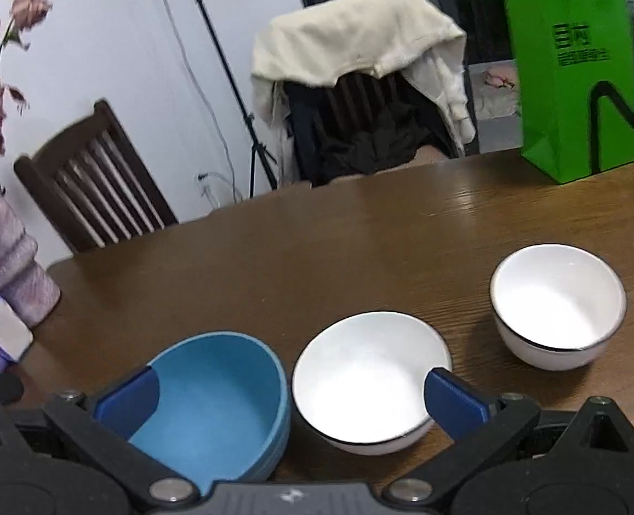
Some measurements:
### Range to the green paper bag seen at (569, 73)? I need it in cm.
40.3 cm.

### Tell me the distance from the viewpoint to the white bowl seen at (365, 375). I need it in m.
0.325 m.

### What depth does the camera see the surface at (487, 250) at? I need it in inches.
17.0 in.

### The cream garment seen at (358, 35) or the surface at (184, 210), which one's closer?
The cream garment seen at (358, 35).

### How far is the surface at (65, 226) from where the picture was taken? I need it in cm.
81.7 cm.

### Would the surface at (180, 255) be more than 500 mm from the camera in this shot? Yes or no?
Yes.

